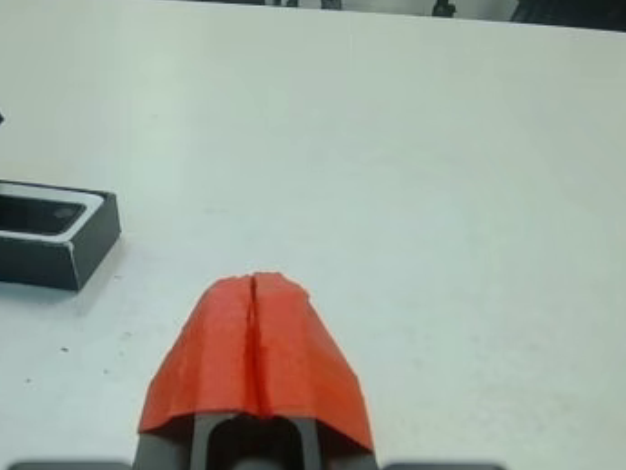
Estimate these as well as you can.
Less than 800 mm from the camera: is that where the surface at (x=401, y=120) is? Yes
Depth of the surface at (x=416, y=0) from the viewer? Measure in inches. About 136.9 in
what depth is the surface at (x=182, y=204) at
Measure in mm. About 280 mm
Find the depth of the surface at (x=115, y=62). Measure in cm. About 47.0 cm
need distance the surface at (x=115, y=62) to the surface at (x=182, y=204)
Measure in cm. About 24.9 cm
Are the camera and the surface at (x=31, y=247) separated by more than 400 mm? No
